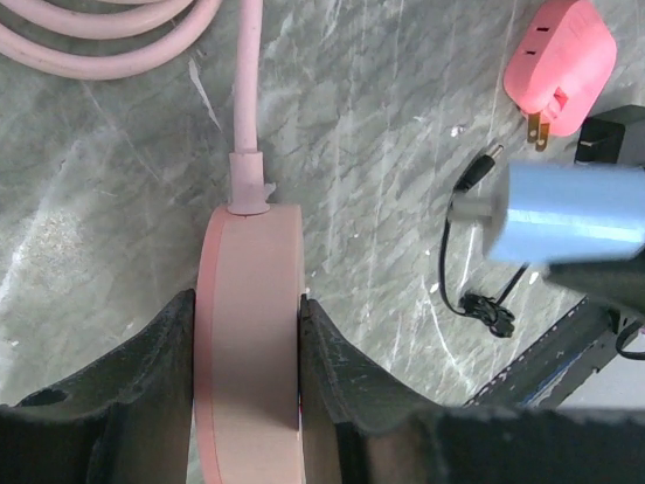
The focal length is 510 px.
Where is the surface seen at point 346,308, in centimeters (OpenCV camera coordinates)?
(1.2, 3.5, 27.3)

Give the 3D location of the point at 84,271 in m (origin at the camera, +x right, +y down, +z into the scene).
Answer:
(-0.089, 0.011, 0.180)

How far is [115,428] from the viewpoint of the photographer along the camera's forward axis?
2.52 inches

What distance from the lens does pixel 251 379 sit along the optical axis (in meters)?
0.129

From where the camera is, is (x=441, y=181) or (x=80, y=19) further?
(x=441, y=181)

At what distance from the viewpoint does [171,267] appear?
201mm

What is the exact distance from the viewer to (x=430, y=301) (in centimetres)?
31.5

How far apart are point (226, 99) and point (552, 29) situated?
17.3 cm

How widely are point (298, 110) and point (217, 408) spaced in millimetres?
127

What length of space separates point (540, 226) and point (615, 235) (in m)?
0.022

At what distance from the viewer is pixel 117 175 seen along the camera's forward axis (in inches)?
6.84

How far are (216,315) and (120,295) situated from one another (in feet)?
0.268

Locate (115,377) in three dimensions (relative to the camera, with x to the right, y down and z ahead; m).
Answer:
(-0.035, 0.023, 0.082)

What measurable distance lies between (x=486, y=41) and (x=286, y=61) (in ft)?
0.376

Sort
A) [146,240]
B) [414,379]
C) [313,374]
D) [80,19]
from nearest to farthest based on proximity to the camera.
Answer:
[313,374], [80,19], [146,240], [414,379]

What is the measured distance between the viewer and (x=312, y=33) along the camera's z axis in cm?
19.8

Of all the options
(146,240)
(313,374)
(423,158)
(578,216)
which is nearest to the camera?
(313,374)

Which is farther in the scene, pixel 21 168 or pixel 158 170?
pixel 158 170

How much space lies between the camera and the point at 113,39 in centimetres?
15.6

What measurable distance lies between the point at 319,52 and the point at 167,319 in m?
0.133

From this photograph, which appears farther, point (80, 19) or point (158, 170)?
point (158, 170)

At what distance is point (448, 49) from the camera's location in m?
0.243

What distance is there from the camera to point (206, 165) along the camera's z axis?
0.632 feet
